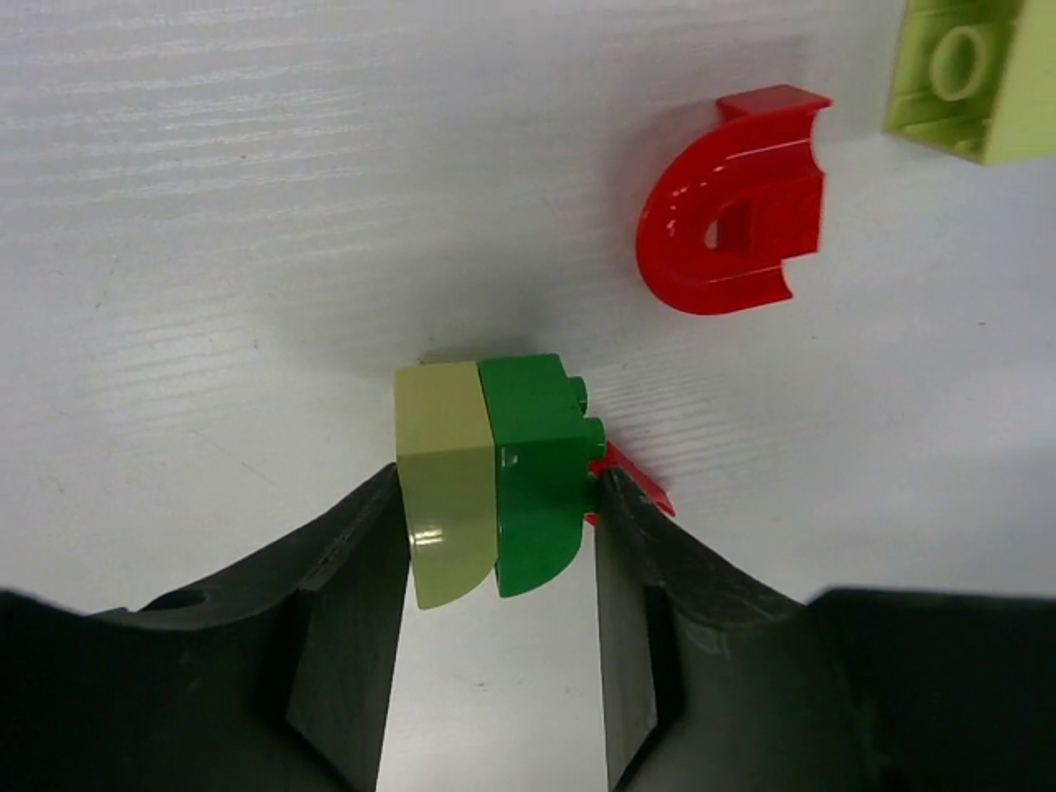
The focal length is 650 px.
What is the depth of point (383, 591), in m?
0.119
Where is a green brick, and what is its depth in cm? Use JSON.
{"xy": [548, 444], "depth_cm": 12.7}
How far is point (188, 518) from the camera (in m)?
0.178
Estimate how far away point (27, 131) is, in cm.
12.1
